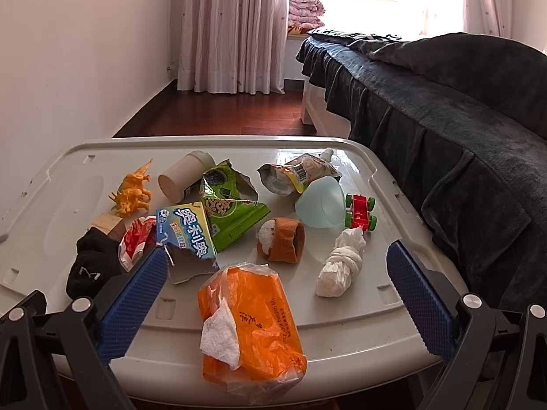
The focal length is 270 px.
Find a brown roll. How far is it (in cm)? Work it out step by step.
Location: (281, 240)
Opposite edges: (279, 262), (283, 217)
Size in pixels = sqrt((283 - 279)**2 + (262 - 217)**2) = 45 px
Physical size ~ 4.9 cm
Distance = focal length * physical size / size in pixels = 270 * 4.9 / 45 = 29.4 cm
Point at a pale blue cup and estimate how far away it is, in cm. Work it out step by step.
Location: (321, 202)
Opposite edges: (320, 178), (320, 228)
Size in pixels = 228 - 178 = 50 px
Physical size ~ 6.1 cm
Distance = focal length * physical size / size in pixels = 270 * 6.1 / 50 = 32.9 cm
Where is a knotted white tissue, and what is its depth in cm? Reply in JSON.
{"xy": [340, 263], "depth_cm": 24.9}
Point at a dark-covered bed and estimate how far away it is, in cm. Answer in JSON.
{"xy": [495, 129], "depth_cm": 29.4}
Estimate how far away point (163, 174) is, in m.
0.338
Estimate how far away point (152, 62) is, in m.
1.497
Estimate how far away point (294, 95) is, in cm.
204.0
